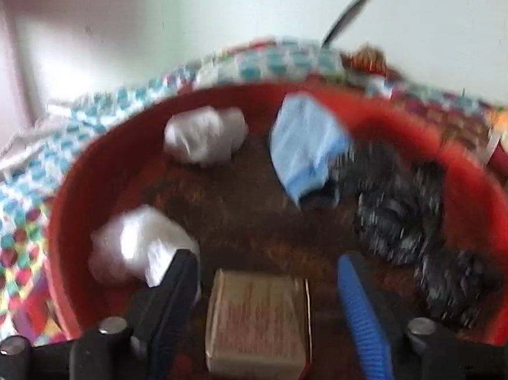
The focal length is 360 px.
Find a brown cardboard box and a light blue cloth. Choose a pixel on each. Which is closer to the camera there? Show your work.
Brown cardboard box: at (258, 325), depth ≈ 14.1 cm
Light blue cloth: at (306, 138), depth ≈ 28.2 cm
Comparison: 14.1 < 28.2
Answer: brown cardboard box
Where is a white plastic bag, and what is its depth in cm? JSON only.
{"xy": [204, 135], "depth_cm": 28.0}
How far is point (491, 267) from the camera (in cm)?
18.0
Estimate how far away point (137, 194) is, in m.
0.262
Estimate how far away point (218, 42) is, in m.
0.561
